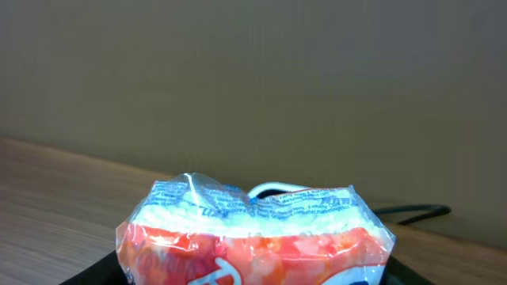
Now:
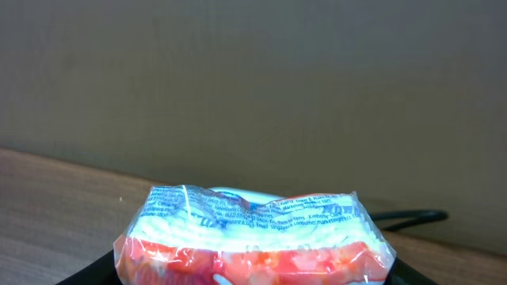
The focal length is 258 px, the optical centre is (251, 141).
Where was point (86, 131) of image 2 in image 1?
[146, 137]
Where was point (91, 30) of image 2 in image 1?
[163, 59]
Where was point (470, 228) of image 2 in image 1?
[471, 223]
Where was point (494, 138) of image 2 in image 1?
[486, 148]
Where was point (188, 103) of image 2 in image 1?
[237, 116]
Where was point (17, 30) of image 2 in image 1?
[102, 58]
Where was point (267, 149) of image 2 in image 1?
[300, 154]
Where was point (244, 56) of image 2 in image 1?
[286, 81]
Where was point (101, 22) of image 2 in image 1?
[172, 53]
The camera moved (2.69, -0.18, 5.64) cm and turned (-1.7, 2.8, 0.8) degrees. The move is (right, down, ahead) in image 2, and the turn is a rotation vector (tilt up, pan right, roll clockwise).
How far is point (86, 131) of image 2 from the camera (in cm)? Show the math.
Match in image 1: (146, 137)
Lens distortion: small
Without the rotation = (146, 137) rotated by (1.7, -2.8, -0.8) degrees = (131, 131)
Disparity in x = 131 − 86 = 45 px
Pixels from centre = 131 − 251 = -120 px
Depth = (focal length × move right − pixels from centre × move ahead) / disparity = (258 × 2.69 − (-120) × 5.64) / 45 = (694.02 − (-676.8)) / 45 = 1370.82 / 45 = 30.5 cm
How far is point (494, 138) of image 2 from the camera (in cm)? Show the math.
Match in image 1: (486, 148)
Lens distortion: small
Without the rotation = (486, 148) rotated by (1.7, -2.8, -0.8) degrees = (464, 137)
Disparity in x = 464 − 494 = -30 px
Pixels from centre = 464 − 251 = 213 px
Depth = (focal length × move right − pixels from centre × move ahead) / disparity = (258 × 2.69 − 213 × 5.64) / (-30) = (694.02 − 1201.32) / (-30) = -507.3 / (-30) = 16.9 cm
